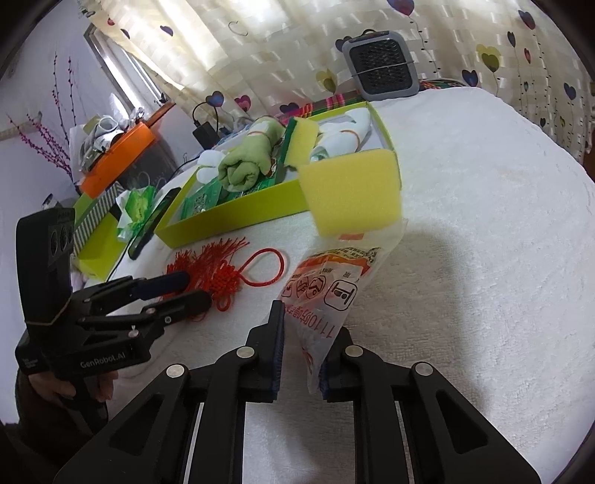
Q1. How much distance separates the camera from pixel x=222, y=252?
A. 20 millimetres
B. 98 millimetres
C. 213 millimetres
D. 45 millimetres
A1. C. 213 millimetres

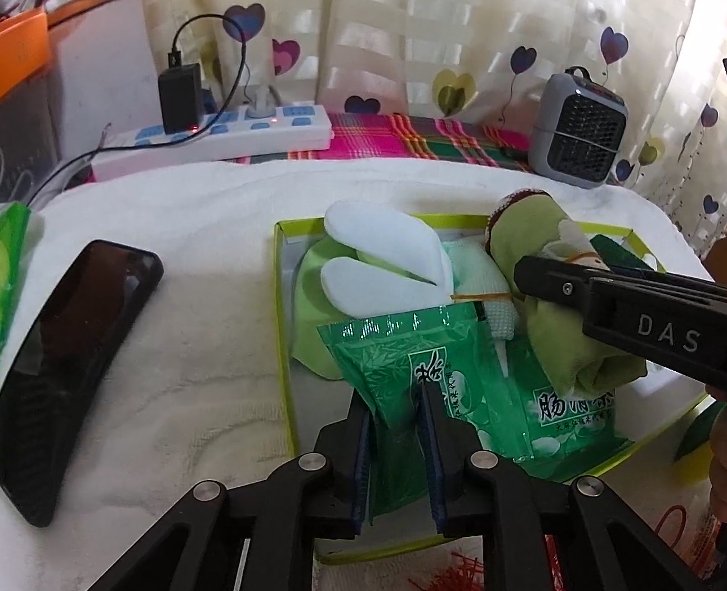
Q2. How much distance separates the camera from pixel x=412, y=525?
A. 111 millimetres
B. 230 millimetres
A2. A. 111 millimetres

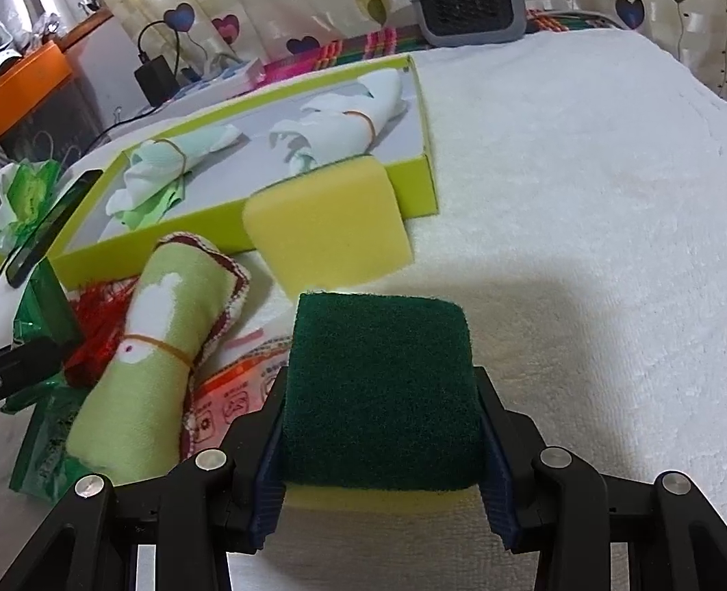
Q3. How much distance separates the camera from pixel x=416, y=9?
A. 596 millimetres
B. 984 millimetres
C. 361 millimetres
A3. C. 361 millimetres

